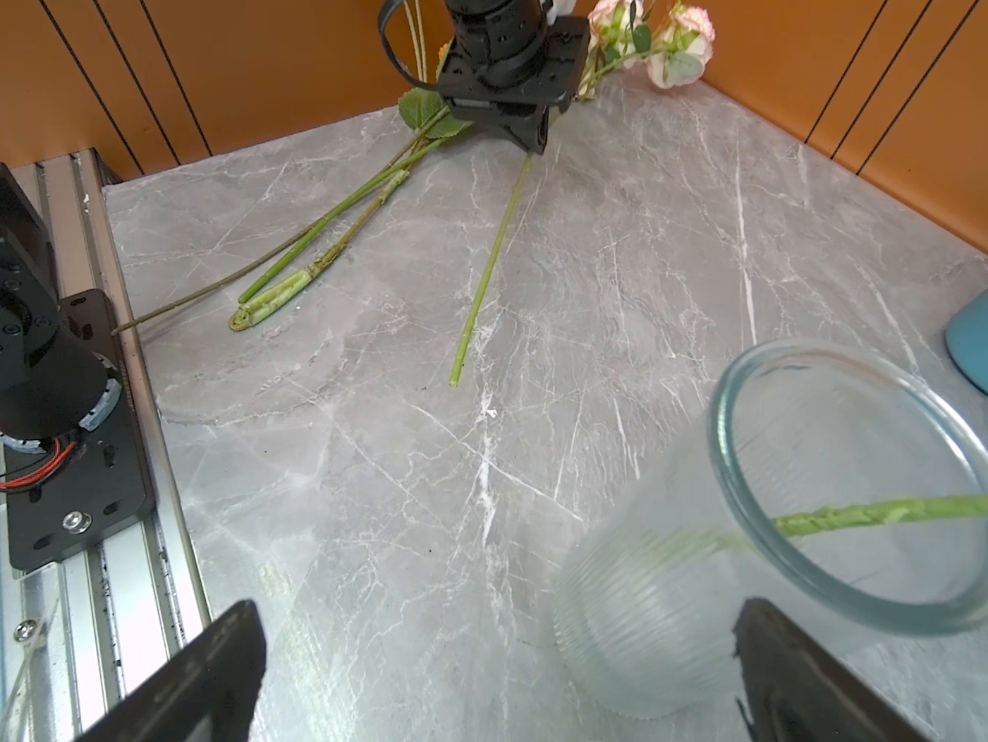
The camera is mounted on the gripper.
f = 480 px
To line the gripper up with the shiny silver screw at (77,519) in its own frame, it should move 0.242 metres to the left and 0.118 metres down.
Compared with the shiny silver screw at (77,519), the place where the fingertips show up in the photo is lower.
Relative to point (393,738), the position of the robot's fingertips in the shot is higher.
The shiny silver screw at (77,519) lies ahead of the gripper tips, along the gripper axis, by 0.145 metres.
